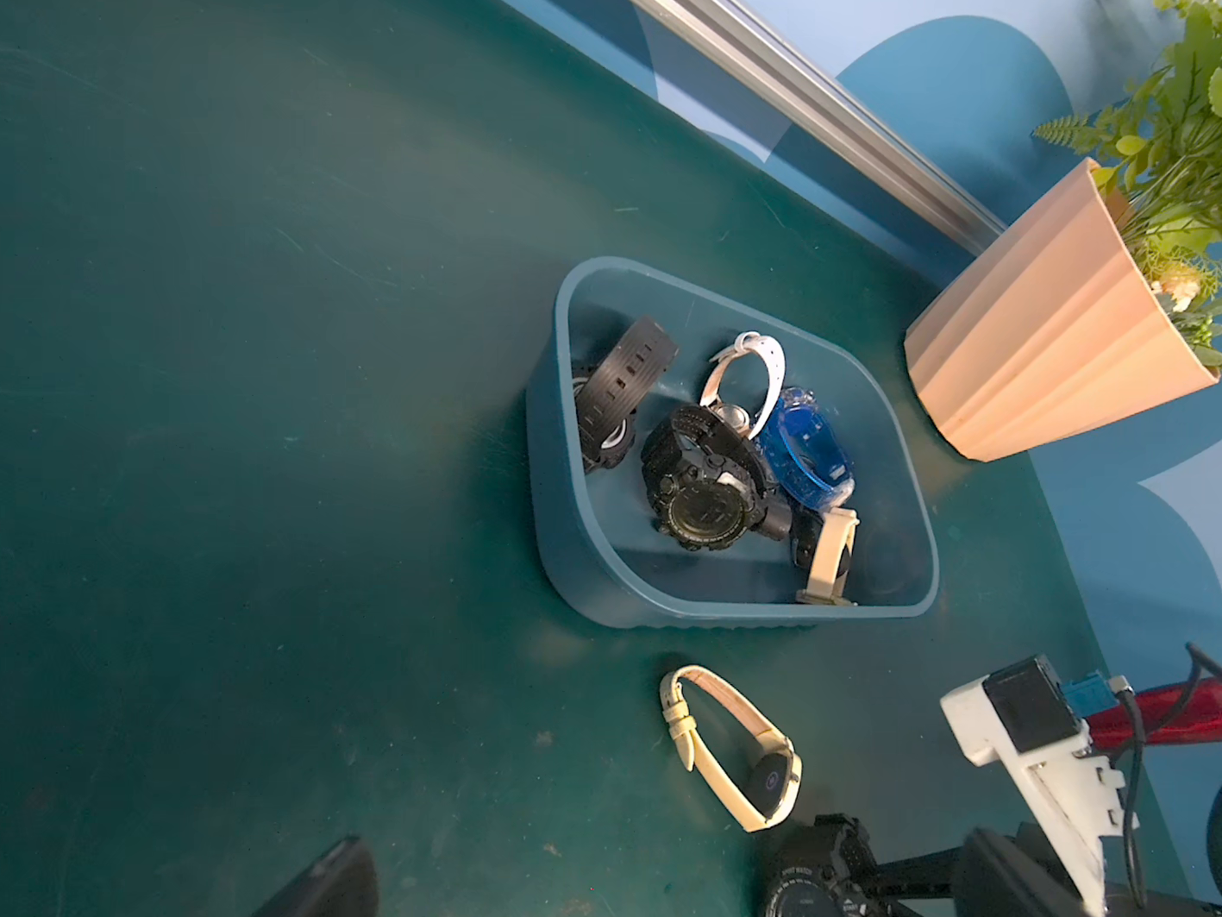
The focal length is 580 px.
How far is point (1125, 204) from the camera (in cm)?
47.6
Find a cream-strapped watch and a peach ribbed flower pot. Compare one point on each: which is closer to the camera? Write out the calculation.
Cream-strapped watch: at (760, 807), depth: about 26.4 cm
Peach ribbed flower pot: at (1048, 347), depth: about 45.4 cm
Compare the depths: 26.4 < 45.4
Closer to the camera: cream-strapped watch
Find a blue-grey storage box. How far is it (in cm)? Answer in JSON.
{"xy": [622, 569], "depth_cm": 21.0}
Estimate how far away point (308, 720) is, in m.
0.193
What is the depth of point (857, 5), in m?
0.449
